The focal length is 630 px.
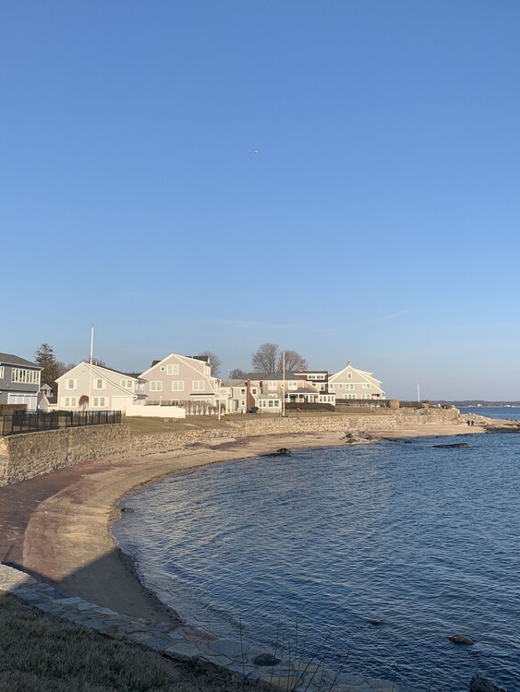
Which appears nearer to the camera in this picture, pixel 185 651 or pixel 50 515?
pixel 185 651

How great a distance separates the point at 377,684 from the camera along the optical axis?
1113cm

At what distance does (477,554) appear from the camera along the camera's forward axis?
2825cm

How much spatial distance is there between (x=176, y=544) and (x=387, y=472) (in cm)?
3436

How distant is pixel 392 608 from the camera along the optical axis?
2078cm

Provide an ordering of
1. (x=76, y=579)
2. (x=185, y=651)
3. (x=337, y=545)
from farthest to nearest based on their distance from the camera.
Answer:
(x=337, y=545)
(x=76, y=579)
(x=185, y=651)

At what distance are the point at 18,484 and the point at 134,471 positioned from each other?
46.9 ft

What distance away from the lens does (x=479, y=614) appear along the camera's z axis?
20.3 m

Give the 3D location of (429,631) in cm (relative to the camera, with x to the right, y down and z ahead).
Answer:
(492, 829, 1877)

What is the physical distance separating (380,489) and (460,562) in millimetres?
22296

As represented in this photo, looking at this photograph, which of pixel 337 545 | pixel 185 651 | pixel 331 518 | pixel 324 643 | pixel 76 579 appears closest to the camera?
pixel 185 651

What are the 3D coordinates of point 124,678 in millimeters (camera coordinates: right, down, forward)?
(-2056, 5047, 9943)

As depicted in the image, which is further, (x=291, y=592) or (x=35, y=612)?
(x=291, y=592)

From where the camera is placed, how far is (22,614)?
499 inches

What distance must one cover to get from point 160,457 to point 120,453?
414 centimetres

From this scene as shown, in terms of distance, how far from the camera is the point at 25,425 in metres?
43.4

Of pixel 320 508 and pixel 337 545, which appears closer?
pixel 337 545

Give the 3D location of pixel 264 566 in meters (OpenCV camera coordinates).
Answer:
(0.20, 8.87, 26.01)

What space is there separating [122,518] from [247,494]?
11.4m

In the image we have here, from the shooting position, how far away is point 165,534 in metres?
31.5

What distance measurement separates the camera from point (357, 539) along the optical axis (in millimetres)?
31278

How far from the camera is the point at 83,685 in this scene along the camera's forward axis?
943 cm

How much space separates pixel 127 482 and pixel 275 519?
49.2ft
